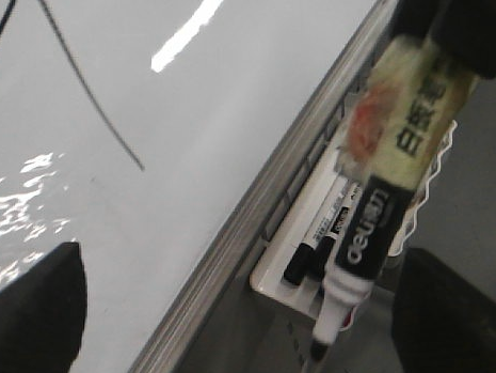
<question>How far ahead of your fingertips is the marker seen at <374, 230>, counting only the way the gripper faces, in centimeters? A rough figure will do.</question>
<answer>3 cm</answer>
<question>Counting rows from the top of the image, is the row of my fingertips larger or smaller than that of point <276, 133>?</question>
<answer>Larger</answer>
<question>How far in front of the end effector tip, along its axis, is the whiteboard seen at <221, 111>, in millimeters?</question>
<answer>165 mm</answer>
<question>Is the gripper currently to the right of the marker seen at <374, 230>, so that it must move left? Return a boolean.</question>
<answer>False</answer>
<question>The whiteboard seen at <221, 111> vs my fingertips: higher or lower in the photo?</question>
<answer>Higher</answer>
